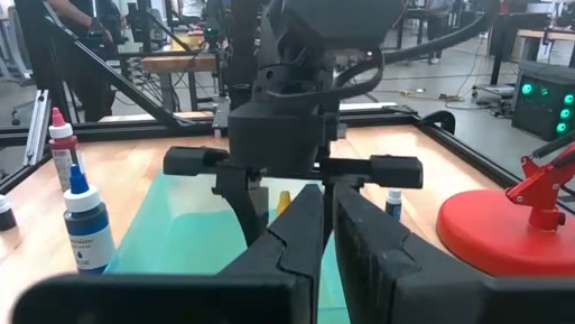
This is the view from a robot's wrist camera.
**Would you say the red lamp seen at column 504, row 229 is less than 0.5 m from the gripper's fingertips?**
yes

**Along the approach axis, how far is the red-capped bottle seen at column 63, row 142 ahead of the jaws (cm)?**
~25.4 cm

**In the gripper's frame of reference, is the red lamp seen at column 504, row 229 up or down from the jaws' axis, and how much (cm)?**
down 15.4 cm

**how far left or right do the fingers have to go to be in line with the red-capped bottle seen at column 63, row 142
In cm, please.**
left 24.6 cm

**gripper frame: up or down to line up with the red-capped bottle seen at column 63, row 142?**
down

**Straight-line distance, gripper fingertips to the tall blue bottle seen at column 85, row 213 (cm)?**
~24.0 cm

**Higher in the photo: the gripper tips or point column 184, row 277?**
the gripper tips

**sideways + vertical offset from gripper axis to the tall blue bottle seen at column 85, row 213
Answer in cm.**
left 16.9 cm, down 8.7 cm

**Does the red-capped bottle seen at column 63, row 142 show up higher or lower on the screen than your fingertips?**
higher

